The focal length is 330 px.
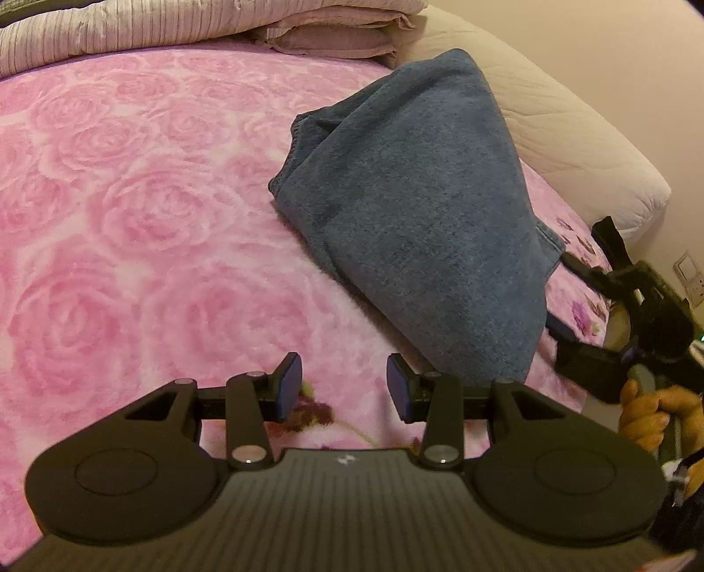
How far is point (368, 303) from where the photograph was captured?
214mm

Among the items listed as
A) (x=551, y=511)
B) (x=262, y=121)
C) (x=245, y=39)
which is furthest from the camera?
(x=245, y=39)

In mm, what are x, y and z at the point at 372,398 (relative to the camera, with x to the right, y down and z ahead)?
(13, 64, 172)

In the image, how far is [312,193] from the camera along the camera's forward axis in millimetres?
209

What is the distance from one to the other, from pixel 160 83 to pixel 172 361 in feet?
1.32

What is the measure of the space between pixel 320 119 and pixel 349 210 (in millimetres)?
68

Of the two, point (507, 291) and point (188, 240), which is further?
point (188, 240)

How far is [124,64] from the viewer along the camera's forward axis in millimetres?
339

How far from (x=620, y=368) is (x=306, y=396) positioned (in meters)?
0.22

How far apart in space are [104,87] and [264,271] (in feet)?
1.26

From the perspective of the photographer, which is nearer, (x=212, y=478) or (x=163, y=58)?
(x=212, y=478)

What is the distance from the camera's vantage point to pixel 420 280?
0.577ft

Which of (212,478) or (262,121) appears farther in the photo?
(262,121)

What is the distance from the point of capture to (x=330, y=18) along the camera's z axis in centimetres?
59.4

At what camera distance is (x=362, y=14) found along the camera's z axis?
62.2 centimetres

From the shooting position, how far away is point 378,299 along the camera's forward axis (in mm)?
193

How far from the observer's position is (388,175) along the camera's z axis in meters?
0.18

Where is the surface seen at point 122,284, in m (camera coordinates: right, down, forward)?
(-0.135, 0.002, 0.161)

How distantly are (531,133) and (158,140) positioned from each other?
2.520 feet

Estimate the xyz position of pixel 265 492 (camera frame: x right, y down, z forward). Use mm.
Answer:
(-15, 38, 48)

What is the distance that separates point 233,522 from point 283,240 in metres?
0.21

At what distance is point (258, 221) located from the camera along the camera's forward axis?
0.24 metres

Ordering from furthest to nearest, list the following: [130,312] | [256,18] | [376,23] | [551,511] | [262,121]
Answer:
1. [376,23]
2. [256,18]
3. [262,121]
4. [130,312]
5. [551,511]
